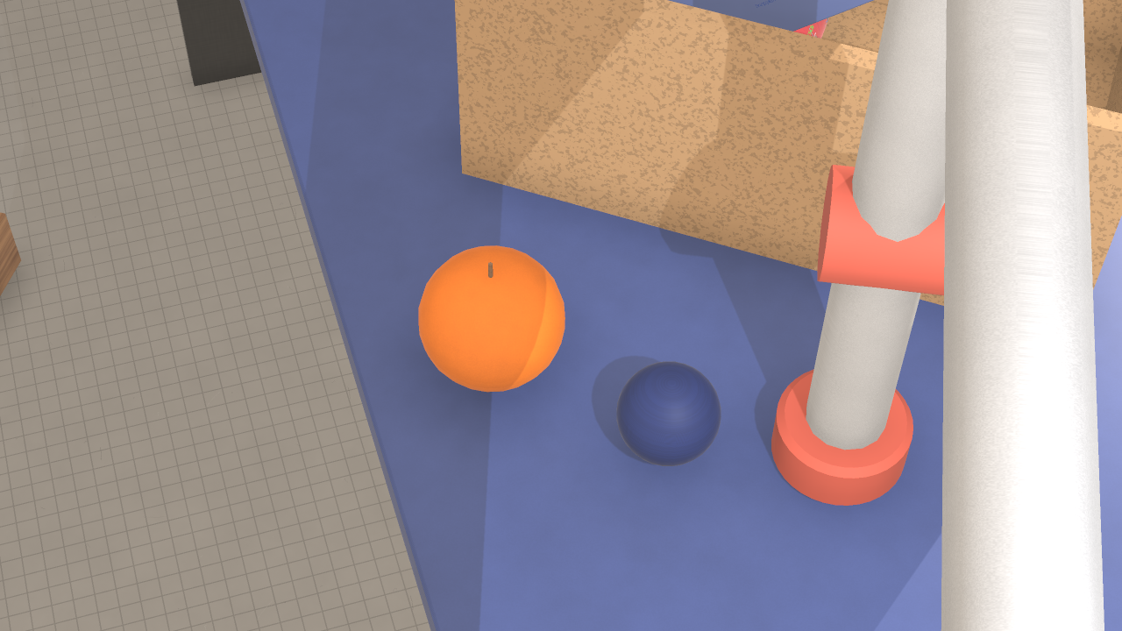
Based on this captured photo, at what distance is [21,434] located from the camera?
1.96 metres

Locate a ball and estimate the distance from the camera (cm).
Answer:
[668, 414], 98.1 cm

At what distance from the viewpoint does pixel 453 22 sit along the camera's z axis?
123.6 centimetres

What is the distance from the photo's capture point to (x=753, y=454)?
1028 mm

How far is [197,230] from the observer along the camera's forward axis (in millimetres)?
2133

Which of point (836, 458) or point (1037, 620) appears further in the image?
point (836, 458)

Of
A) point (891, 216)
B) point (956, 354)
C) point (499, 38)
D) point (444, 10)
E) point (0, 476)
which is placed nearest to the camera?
point (956, 354)

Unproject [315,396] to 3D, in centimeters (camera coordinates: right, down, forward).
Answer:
(-26.3, 8.7, 199.2)

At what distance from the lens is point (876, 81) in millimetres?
800

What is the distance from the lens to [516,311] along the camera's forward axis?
99.9cm

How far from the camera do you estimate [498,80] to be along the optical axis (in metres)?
1.08

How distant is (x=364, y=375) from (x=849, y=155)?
29.9 centimetres

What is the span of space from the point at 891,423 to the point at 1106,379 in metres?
0.15

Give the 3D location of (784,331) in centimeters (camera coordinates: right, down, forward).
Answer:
(12.9, 0.9, 108.1)

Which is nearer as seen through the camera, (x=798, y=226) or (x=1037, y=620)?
(x=1037, y=620)

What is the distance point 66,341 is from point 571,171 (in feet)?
3.52

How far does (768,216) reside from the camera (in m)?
1.09

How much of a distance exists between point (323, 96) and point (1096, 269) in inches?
19.30
